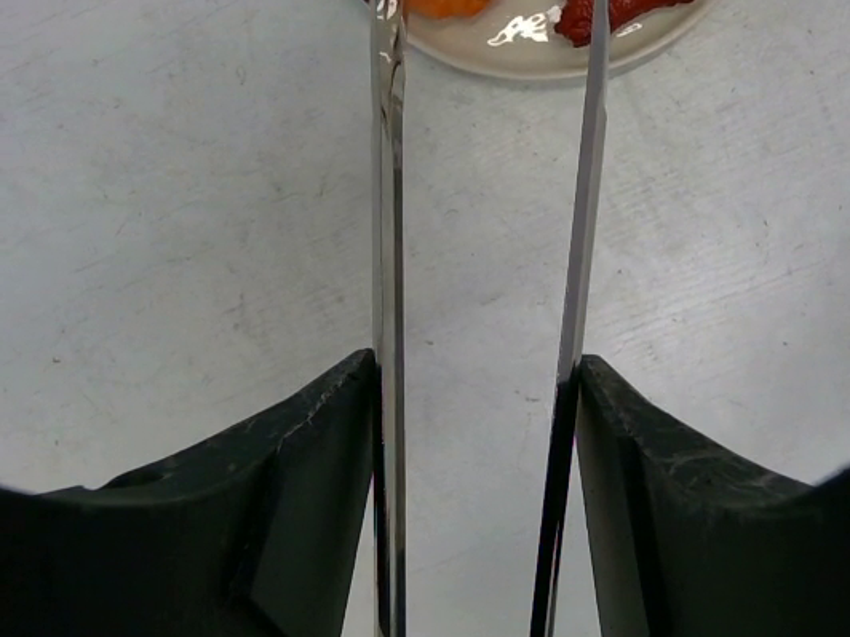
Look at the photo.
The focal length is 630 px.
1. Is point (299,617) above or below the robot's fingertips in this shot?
below
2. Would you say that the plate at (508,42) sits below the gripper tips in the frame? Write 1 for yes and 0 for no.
0
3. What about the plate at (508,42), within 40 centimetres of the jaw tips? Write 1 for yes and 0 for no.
1
